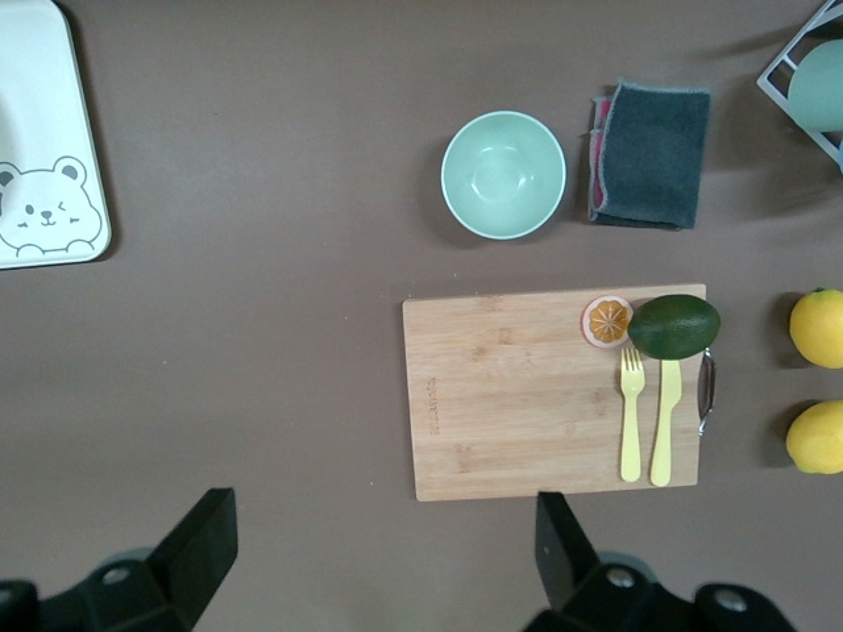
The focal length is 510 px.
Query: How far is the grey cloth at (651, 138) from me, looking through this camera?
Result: Estimated at 20.3 inches.
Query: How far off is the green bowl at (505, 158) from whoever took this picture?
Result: Roughly 20.5 inches.
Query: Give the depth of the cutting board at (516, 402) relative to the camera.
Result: Close to 22.6 inches.
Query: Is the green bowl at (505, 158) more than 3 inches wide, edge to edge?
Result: Yes.
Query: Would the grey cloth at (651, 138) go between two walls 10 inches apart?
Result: Yes.
